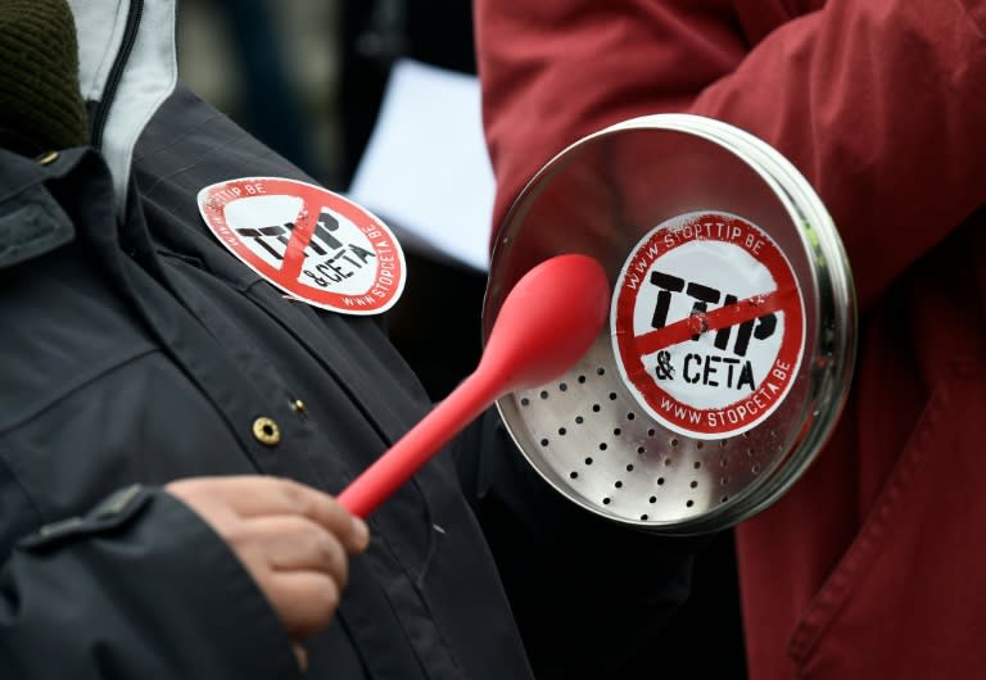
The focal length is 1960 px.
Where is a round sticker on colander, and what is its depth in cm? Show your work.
Pixel: (708, 325)
Edge pixels: (700, 214), (715, 438)
Size in pixels = √((715 − 700)² + (438 − 214)²) = 225 px
Physical size ≈ 9.8 cm
Distance = focal length × physical size ÷ size in pixels = 1960 × 9.8 ÷ 225 = 85.4 cm
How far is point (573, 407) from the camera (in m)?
0.898
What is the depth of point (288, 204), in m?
0.973
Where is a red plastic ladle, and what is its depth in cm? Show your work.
Pixel: (502, 367)
Edge pixels: (351, 511), (602, 270)
Size in pixels = √((602 − 351)² + (511 − 270)²) = 348 px
Physical size ≈ 14.9 cm
Distance = focal length × physical size ÷ size in pixels = 1960 × 14.9 ÷ 348 = 83.9 cm
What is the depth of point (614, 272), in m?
0.886
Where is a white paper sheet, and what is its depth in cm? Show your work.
Pixel: (430, 164)
Edge pixels: (410, 59), (448, 259)
Size in pixels = √((448 − 410)² + (259 − 59)²) = 204 px
Physical size ≈ 15.8 cm
Distance = focal length × physical size ÷ size in pixels = 1960 × 15.8 ÷ 204 = 151.8 cm
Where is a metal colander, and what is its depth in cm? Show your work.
Pixel: (598, 391)
Edge pixels: (668, 114), (683, 530)
Size in pixels = √((683 − 668)² + (530 − 114)²) = 416 px
Physical size ≈ 18.4 cm
Distance = focal length × physical size ÷ size in pixels = 1960 × 18.4 ÷ 416 = 86.7 cm
